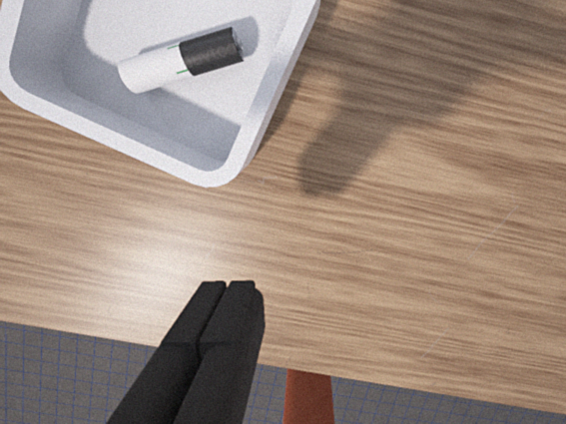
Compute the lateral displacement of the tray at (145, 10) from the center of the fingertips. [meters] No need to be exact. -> 0.04 to the left
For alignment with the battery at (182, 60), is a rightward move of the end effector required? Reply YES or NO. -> NO
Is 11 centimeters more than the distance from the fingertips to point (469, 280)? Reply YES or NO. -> NO
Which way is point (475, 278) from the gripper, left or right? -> right
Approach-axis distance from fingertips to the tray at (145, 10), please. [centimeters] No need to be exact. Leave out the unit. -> 5
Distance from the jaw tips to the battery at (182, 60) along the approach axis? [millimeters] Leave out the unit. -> 39
